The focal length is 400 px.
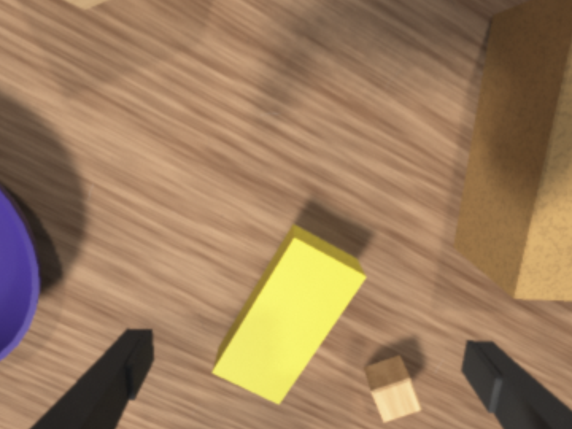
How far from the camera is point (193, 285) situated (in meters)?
0.209

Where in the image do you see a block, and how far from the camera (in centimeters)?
(288, 315), 19.0 centimeters

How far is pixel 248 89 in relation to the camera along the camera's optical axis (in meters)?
0.183

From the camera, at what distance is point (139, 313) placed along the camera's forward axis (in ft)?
0.697

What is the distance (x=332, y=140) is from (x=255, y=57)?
51 mm

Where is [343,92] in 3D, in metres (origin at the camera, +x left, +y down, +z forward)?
(-0.026, -0.055, 0.184)

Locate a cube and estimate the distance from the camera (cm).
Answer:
(393, 388), 20.3 cm

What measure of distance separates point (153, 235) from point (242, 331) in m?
0.065

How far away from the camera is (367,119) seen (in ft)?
0.615

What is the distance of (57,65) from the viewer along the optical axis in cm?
17.9

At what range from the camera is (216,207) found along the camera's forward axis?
0.197m

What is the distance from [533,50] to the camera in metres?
0.147

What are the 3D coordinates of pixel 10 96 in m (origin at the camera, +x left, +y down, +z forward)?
(0.126, -0.054, 0.182)

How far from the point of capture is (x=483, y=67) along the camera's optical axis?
18.2 cm

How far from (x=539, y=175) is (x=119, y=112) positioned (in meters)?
0.173
